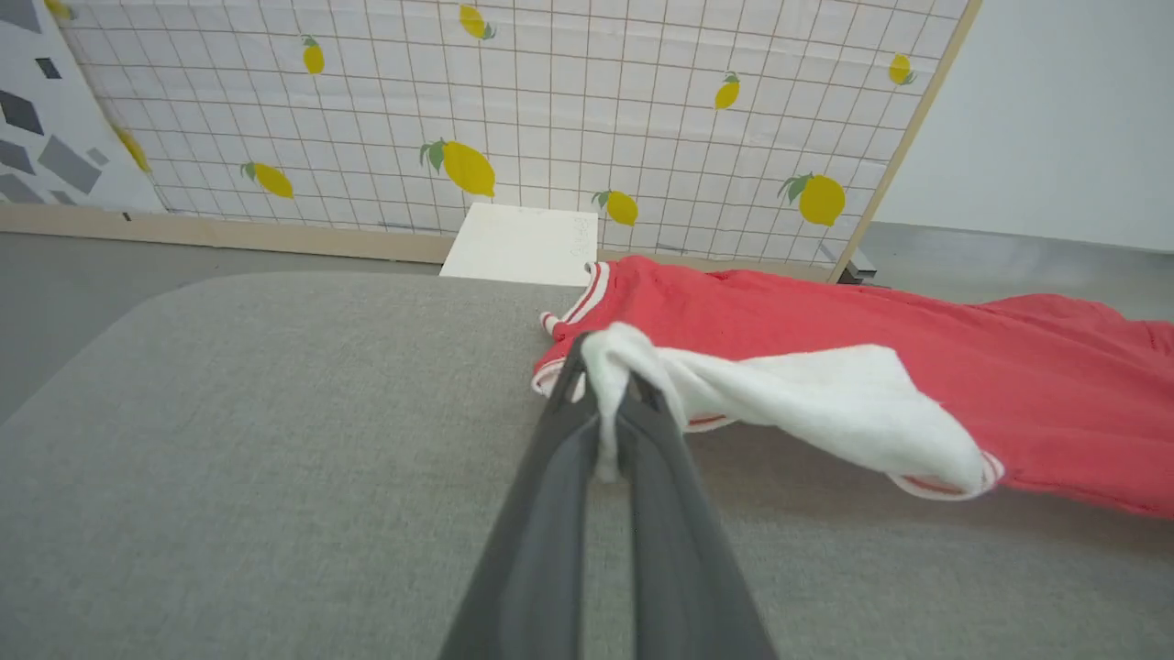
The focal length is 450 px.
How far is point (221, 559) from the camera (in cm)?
15.7
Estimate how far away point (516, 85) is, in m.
0.64
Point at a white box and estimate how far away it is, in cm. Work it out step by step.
Position in the image: (524, 243)
Opposite edges: (454, 238), (596, 251)
Span in the image = √((596 - 454)² + (251 - 238)²) = 143 px
Physical span ≈ 22.1 cm
Distance from the camera = focal length × physical span / span in the image = 450 × 22.1 / 143 = 69.5 cm
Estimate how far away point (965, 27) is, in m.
0.57
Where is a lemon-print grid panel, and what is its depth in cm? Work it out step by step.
Position in the image: (550, 111)
Opposite edges: (137, 136), (902, 136)
Span in the image = 902 - 137 = 765 px
Physical span ≈ 122.2 cm
Distance from the camera = focal length × physical span / span in the image = 450 × 122.2 / 765 = 71.9 cm
